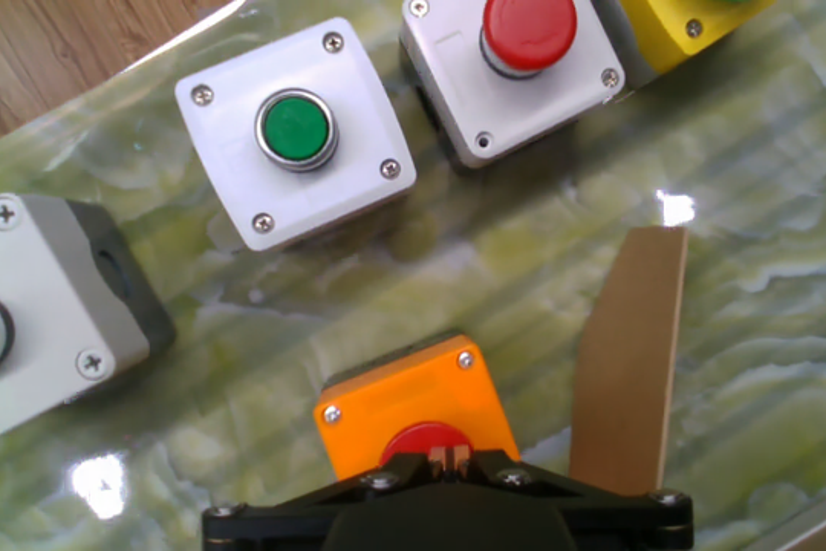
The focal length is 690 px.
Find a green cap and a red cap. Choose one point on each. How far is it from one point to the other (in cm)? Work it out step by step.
Green cap: at (297, 130), depth: about 25.0 cm
Red cap: at (528, 35), depth: about 24.8 cm
Offset in the image plane: about 9.0 cm
Depth offset = 25.0 - 24.8 = 0.2 cm
Straight-line distance = sqrt(offset in the image plane^2 + depth offset^2) = sqrt(9.0^2 + 0.2^2) = 9.0 cm
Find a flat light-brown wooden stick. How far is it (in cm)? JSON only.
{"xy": [634, 360], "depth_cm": 29.4}
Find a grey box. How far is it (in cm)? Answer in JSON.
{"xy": [35, 312], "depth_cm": 24.5}
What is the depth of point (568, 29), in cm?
25.0
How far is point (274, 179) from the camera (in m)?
0.26
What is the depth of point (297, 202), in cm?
26.2
